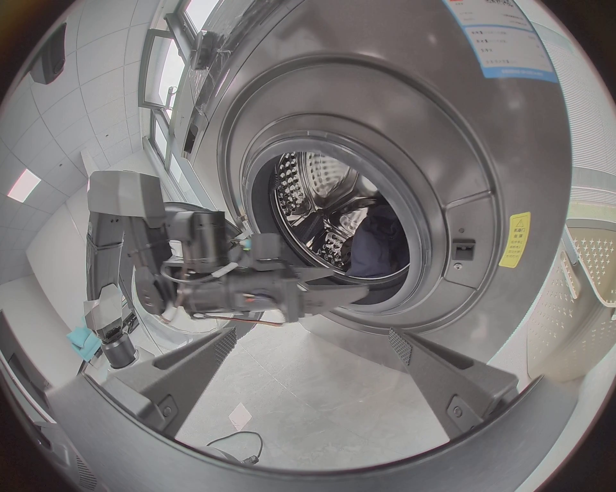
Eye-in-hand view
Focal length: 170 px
camera-nearest of the spot at (406, 162) and the door seal near (420, 247): spot at (406, 162)
the spot at (379, 334) to the door seal near (420, 247) dist (cm): 24.3
more distant: the spot at (390, 364) or the spot at (343, 106): spot at (390, 364)
depth of the spot at (214, 107) (cm): 17.4
measured distance the spot at (406, 162) to the spot at (343, 106) (cm): 7.0
